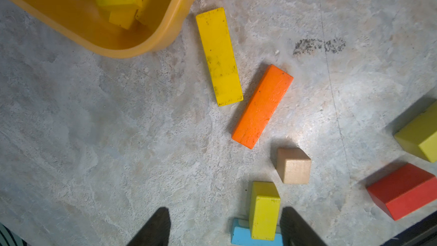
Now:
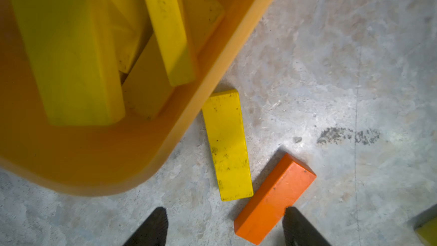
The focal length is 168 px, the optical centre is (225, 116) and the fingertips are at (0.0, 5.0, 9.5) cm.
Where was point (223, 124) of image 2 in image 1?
[214, 35]
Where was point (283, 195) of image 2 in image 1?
[268, 98]
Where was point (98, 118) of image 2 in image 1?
out of view
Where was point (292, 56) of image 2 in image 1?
out of view
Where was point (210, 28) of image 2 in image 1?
out of view
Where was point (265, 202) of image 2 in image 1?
[254, 104]
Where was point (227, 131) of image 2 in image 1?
[218, 41]
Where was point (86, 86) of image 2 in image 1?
out of view
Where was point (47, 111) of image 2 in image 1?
out of view
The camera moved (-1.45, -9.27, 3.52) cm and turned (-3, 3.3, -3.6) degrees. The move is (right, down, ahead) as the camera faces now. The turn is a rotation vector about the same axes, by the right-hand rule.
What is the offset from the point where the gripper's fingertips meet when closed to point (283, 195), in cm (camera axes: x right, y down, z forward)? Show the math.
Same point in image 1: (268, 98)
Lens distortion: small
With the camera's turn undone = (268, 98) rotated by (3, -3.3, 3.6) degrees = (259, 92)
Shift in y = 92 - 195 = -103 px
Pixels from centre = 92 - 116 = -24 px
Depth = (focal length * move down - pixels from centre * move ahead) / shift = (168 * (-9.27) - (-24) * 3.52) / (-103) = (-1557.36 - (-84.48)) / (-103) = -1472.88 / (-103) = 14.3 cm
Right of the camera ≈ 5.0 cm
Down from the camera ≈ 6.3 cm
From the fingertips = (right, down, depth) - fingertips = (5.0, 6.3, 14.3) - (0.0, 5.0, 9.5) = (5.0, 1.3, 4.8) cm
Between the fingers? no
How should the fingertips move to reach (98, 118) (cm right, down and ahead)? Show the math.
Same point in image 1: out of view, so can't triangulate
Depth by eye ≈ 8.0 cm
Right of the camera = (x - centre x) * depth / focal length = (98 - 225) * 8.0 / 168 = -6.0 cm
Down from the camera = (y - centre y) * depth / focal length = (118 - 116) * 8.0 / 168 = 0.1 cm
From the fingertips = (right, down, depth) - fingertips = (-6.0, 0.1, 8.0) - (0.0, 5.0, 9.5) = (-6.0, -4.9, -1.5) cm
Between the fingers? no
